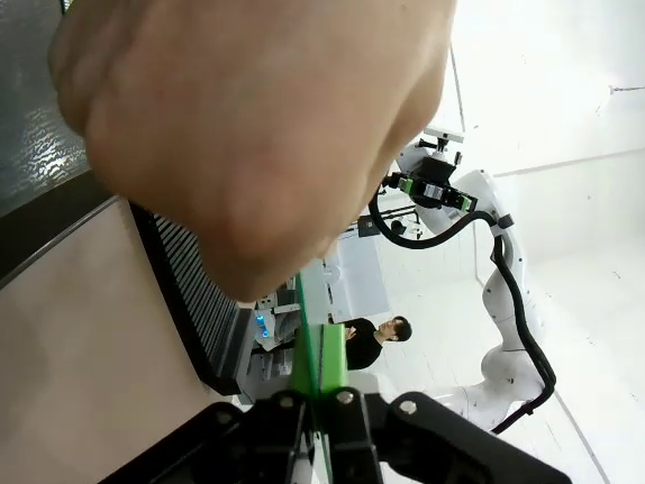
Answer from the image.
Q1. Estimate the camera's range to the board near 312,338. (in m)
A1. Approximately 0.13 m.

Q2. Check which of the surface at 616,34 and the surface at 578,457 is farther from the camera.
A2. The surface at 616,34.

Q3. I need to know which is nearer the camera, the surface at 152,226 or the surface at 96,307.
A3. The surface at 96,307.

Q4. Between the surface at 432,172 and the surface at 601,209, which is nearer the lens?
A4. The surface at 432,172.

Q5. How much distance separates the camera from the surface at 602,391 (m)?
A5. Approximately 2.73 m.

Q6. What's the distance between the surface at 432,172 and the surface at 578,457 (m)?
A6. Approximately 2.91 m.

